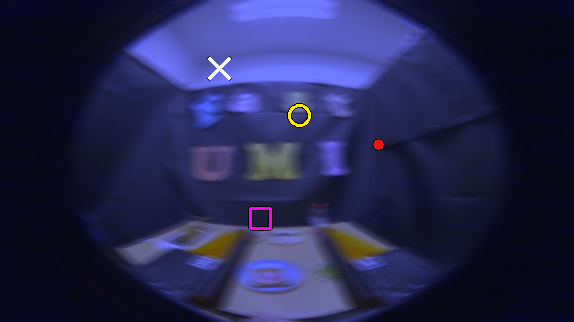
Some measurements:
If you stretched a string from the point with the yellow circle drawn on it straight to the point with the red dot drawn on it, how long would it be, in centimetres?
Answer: Around 71.9cm.
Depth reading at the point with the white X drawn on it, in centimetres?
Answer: Around 125.5cm.
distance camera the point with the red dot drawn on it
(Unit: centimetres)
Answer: Around 104.3cm.
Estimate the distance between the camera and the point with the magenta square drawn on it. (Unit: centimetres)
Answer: Around 97.1cm.
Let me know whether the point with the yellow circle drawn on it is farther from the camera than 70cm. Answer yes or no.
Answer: Yes.
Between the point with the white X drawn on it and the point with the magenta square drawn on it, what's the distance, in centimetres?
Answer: Around 204.0cm.
